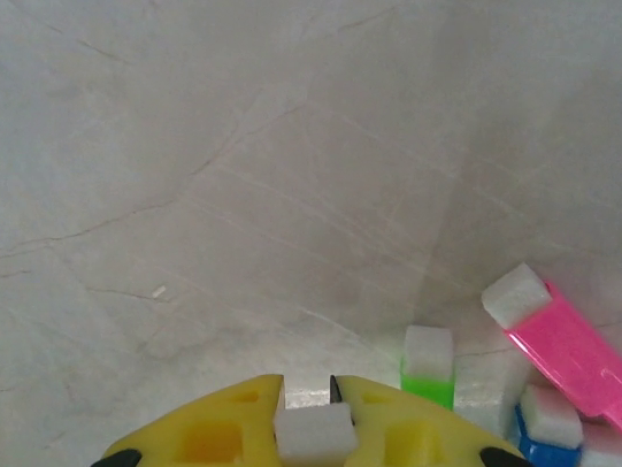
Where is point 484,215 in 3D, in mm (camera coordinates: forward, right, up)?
(94, 36, 4)

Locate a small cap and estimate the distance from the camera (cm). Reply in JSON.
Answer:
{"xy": [313, 435], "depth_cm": 6.8}

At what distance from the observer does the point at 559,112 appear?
8.5 centimetres

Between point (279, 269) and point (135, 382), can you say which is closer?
point (279, 269)

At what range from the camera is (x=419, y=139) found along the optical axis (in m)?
0.093

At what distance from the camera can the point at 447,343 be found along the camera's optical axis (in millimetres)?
99

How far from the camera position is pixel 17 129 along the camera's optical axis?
4.61 inches

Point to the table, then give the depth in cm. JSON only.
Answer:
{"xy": [169, 124], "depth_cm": 10.6}

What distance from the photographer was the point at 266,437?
0.067 metres

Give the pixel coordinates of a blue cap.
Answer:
(548, 462)

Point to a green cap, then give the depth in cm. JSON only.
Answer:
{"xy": [428, 375], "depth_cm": 9.6}

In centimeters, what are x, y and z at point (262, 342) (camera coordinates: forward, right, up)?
(11.6, -1.2, -2.8)

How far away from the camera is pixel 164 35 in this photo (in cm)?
10.0

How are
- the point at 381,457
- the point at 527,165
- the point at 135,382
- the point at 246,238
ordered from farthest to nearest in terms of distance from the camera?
1. the point at 135,382
2. the point at 246,238
3. the point at 527,165
4. the point at 381,457

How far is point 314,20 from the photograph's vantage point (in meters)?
0.091

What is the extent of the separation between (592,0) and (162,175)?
0.095m

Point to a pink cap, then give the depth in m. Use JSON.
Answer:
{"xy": [574, 357], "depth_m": 0.087}

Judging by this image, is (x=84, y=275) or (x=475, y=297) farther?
(x=84, y=275)

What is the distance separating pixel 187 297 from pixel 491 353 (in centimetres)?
7.5

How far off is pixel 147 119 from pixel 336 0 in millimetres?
51

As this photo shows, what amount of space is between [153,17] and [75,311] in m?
0.084

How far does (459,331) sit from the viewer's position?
10.2 centimetres
